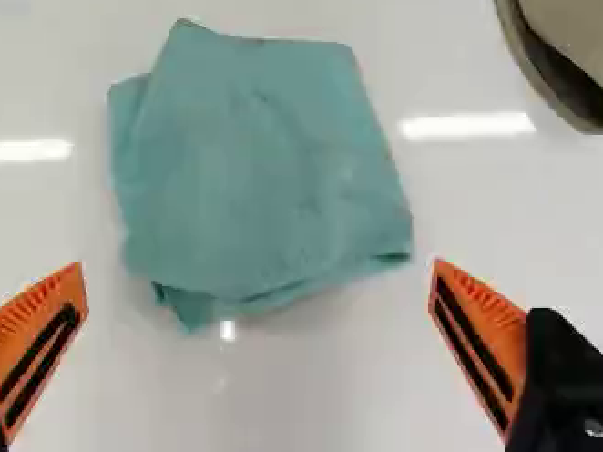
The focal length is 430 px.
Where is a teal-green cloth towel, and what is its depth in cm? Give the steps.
Pixel: (257, 183)
Edge pixels: (194, 24), (289, 301)
Span in the image = √((289 − 194)² + (301 − 24)²) = 293 px
Actual span ≈ 20.5 cm
Distance = focal length × actual span / span in the image = 430 × 20.5 / 293 = 30.1 cm
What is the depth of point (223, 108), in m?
0.300
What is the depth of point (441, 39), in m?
0.359
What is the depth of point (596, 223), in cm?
31.9
